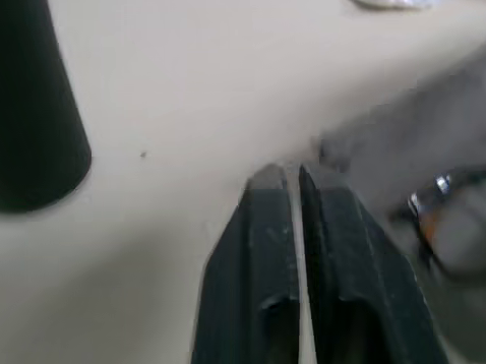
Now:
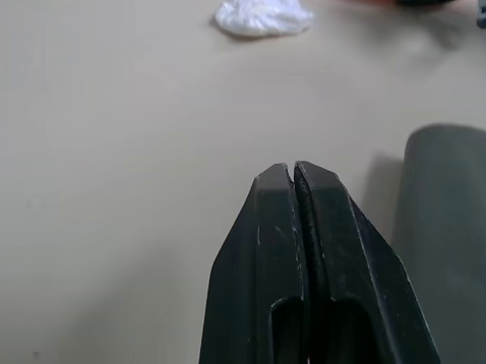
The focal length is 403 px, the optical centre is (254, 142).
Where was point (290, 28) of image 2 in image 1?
[415, 3]
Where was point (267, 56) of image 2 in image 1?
[391, 26]
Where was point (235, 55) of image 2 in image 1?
[361, 21]
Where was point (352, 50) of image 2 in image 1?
[474, 32]
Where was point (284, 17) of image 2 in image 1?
out of view
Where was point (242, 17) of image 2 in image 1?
out of view
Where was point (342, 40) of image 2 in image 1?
[464, 21]
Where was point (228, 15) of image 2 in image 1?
out of view
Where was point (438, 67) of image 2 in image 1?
out of view
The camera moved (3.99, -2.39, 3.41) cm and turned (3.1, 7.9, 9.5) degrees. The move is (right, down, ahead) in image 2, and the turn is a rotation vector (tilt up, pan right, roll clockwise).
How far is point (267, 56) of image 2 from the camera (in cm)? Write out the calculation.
In image 1: (391, 26)
Lens distortion: small
Without the rotation = (391, 26) rotated by (-3.1, -7.9, -9.5) degrees = (312, 37)
Shift in x = 312 - 267 = 45 px
Pixels from centre = 312 - 254 = 58 px
Depth = (focal length * move right - pixels from centre * move ahead) / shift = (403 * 3.99 - 58 * 3.41) / 45 = (1607.97 - 197.78) / 45 = 1410.19 / 45 = 31.3 cm
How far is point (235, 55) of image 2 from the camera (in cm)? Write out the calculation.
In image 1: (361, 21)
Lens distortion: small
Without the rotation = (361, 21) rotated by (-3.1, -7.9, -9.5) degrees = (284, 36)
Shift in x = 284 - 235 = 49 px
Pixels from centre = 284 - 254 = 30 px
Depth = (focal length * move right - pixels from centre * move ahead) / shift = (403 * 3.99 - 30 * 3.41) / 49 = (1607.97 - 102.3) / 49 = 1505.67 / 49 = 30.7 cm
